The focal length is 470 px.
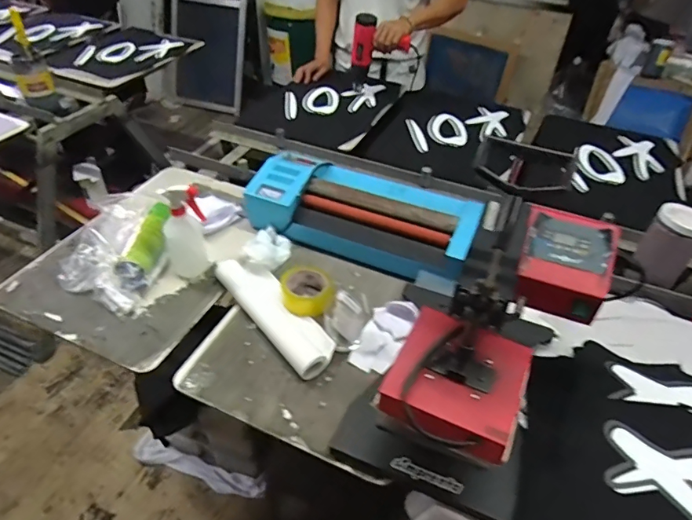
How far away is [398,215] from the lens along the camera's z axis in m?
1.001

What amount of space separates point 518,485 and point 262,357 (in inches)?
17.94

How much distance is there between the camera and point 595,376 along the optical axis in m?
0.797

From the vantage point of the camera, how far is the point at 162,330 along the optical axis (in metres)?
0.884

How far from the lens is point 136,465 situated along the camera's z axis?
1460mm

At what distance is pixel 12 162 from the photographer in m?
2.027

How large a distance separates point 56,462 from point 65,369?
13.27 inches

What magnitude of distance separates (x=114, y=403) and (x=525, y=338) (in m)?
1.369

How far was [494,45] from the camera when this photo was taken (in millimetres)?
2341

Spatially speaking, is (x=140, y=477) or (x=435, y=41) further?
(x=435, y=41)

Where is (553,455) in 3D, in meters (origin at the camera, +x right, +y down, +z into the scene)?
(0.305, 0.288, 0.695)

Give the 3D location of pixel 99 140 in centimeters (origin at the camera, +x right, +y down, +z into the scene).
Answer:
(-124.9, -60.2, 239.0)

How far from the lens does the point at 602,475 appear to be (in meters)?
0.671

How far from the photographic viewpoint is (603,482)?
2.182 feet

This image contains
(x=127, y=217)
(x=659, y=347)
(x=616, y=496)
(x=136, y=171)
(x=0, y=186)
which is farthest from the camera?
(x=136, y=171)

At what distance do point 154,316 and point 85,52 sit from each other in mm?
1440

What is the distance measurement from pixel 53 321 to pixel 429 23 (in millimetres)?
1464

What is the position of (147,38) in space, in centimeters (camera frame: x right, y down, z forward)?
(-82.9, -92.4, 197.6)

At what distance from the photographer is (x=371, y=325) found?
89.5 cm

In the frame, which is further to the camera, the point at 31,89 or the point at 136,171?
the point at 136,171

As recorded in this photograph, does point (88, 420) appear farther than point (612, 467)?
Yes

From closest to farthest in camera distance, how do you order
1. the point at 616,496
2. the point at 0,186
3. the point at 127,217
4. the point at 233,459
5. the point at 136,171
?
the point at 616,496
the point at 127,217
the point at 233,459
the point at 0,186
the point at 136,171

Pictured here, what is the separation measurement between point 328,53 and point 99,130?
1.269 meters
